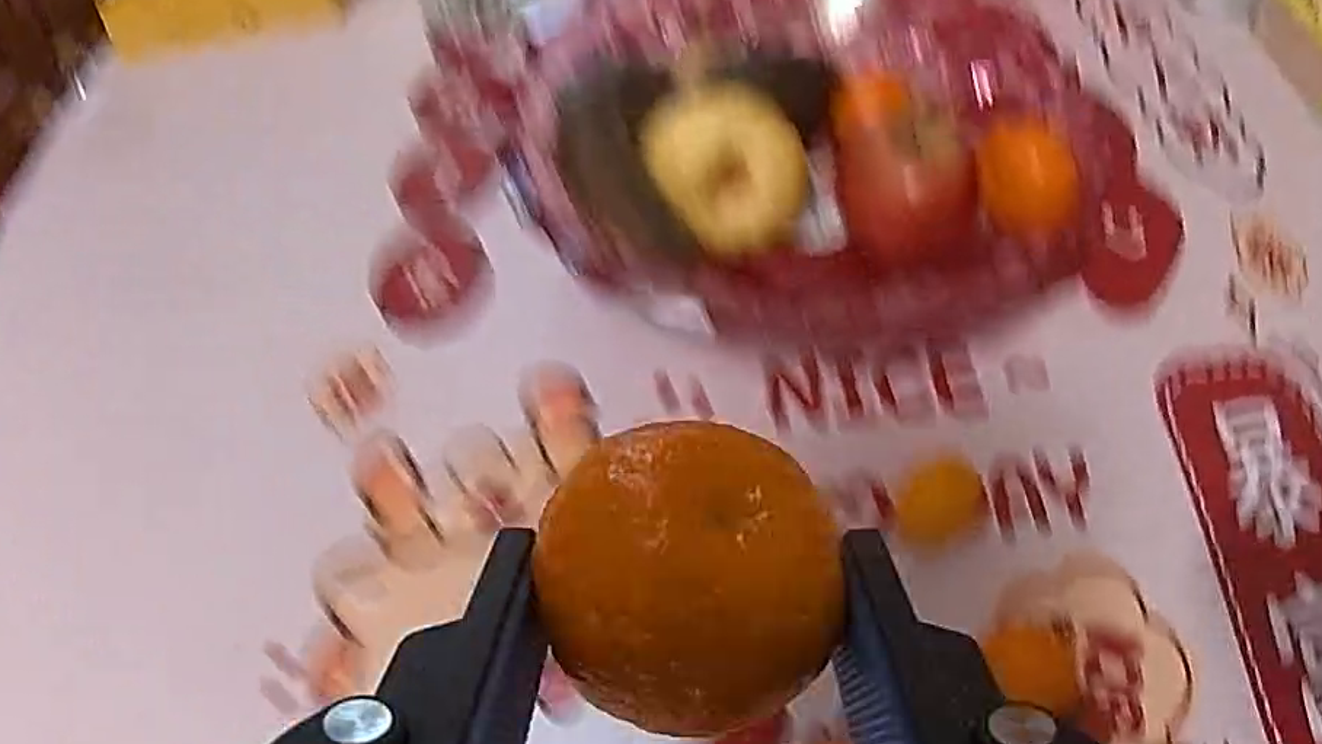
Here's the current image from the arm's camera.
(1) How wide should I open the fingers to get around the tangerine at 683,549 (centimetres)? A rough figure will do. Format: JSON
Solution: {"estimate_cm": 4}
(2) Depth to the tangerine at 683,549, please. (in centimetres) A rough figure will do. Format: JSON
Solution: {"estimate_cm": 10}
